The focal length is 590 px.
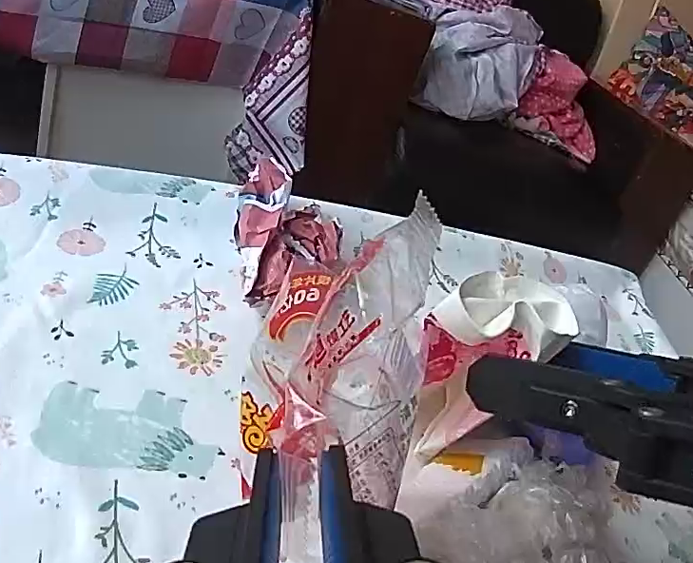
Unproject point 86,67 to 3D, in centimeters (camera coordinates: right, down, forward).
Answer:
(-42.8, -36.7, 86.6)

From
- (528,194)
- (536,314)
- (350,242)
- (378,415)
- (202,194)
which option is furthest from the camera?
(528,194)

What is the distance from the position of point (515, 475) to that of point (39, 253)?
223 millimetres

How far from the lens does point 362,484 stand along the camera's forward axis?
0.459 ft

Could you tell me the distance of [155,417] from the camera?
0.659 feet

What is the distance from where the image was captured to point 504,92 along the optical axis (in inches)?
42.82

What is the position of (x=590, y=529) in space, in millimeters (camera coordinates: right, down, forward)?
(82, 80, 169)

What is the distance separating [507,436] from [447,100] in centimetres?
92.1

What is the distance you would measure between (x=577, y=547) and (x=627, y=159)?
1.19m

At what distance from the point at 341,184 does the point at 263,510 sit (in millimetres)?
932

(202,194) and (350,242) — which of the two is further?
(350,242)

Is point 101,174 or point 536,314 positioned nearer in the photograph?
point 536,314

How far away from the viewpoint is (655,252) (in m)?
1.26

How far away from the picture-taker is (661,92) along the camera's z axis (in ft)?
4.80

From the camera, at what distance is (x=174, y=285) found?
26.1 cm

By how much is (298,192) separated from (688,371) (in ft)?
2.80

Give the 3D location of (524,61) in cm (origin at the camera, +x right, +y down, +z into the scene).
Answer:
(37.1, -45.6, 111.6)

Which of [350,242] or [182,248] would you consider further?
[350,242]

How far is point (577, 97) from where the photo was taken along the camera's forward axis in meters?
1.33

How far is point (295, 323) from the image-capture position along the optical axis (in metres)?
0.16

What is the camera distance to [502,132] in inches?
44.80

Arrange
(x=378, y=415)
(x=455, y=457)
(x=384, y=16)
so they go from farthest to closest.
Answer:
1. (x=384, y=16)
2. (x=455, y=457)
3. (x=378, y=415)

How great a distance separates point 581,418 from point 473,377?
40mm
